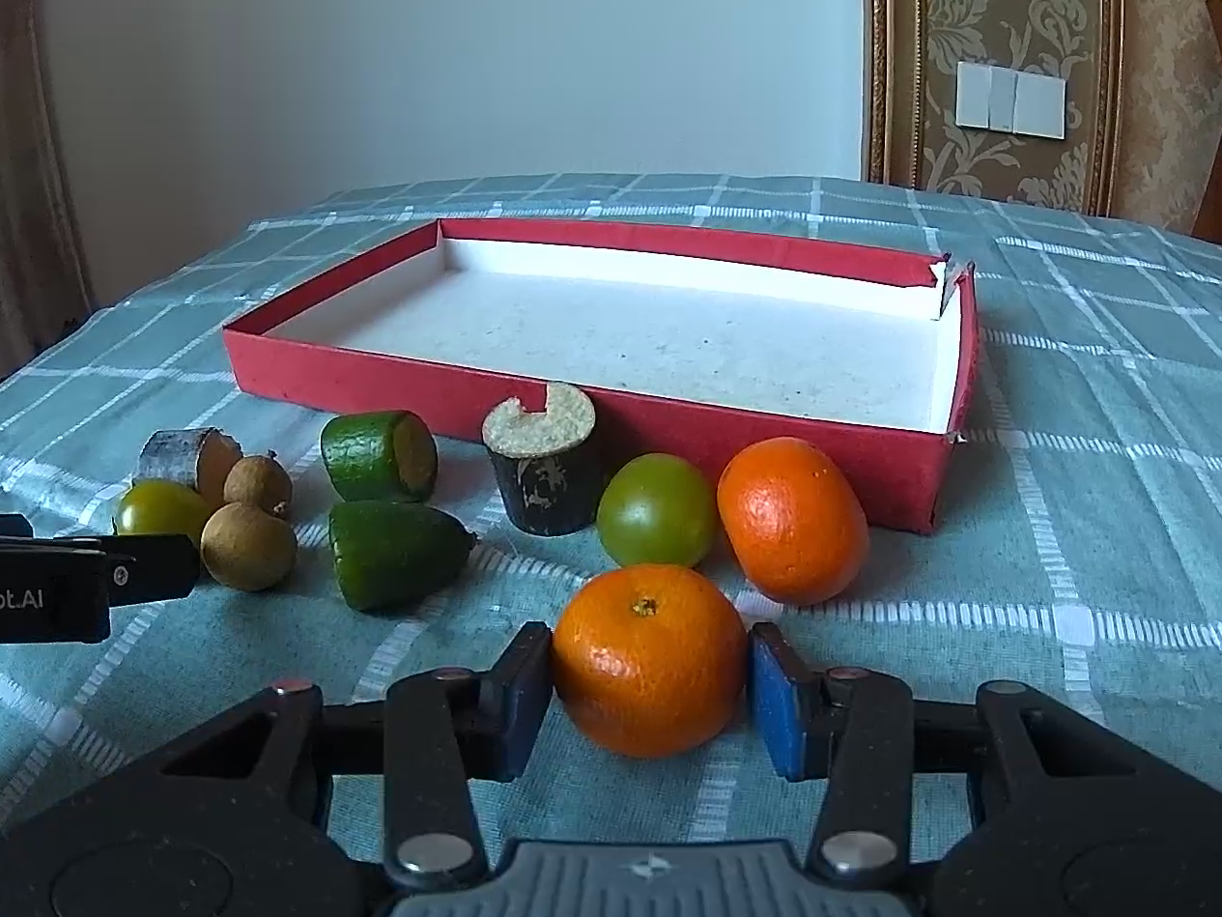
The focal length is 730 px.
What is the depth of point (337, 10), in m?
0.771
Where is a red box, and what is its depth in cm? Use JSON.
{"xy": [706, 344], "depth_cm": 33.4}
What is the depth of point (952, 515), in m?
0.223
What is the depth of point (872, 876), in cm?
5.3
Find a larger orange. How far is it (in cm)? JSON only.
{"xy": [647, 641], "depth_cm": 12.6}
